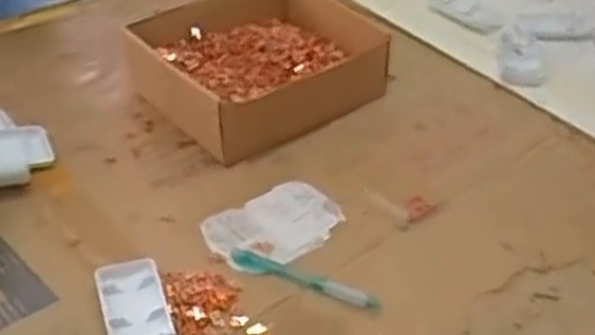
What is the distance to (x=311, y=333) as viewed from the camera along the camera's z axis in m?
0.58

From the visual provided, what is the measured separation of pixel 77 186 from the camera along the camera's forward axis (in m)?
0.71

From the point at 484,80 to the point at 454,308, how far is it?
0.31 m

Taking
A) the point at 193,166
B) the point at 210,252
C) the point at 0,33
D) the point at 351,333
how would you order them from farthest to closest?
1. the point at 0,33
2. the point at 193,166
3. the point at 210,252
4. the point at 351,333

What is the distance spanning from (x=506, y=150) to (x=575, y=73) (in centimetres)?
17.5

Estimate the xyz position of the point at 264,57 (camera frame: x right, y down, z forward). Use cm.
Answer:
(-3.3, -11.4, 85.3)

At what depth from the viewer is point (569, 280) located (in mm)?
633

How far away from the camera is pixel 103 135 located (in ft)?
2.51

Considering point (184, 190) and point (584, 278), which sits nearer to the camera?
point (584, 278)

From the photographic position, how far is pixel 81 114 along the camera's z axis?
79.3 centimetres

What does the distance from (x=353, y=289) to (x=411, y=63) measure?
334 mm

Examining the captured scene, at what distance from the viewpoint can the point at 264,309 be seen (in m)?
0.60

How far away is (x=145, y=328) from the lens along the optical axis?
576 mm

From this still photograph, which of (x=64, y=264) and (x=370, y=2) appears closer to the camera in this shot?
(x=64, y=264)

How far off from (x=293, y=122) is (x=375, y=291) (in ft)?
0.74

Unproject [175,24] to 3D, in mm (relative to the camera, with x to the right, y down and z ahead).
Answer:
(-122, -144, 841)

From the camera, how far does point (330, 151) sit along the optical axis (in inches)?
29.95

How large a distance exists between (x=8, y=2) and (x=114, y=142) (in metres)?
0.46

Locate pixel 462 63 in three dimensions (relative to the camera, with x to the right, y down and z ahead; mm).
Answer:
(179, -112, 861)

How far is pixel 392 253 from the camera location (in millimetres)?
648

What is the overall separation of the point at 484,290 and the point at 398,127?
21.8cm

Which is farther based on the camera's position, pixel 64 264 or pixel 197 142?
pixel 197 142

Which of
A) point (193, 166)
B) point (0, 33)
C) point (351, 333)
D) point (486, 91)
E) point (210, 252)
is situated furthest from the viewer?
point (0, 33)
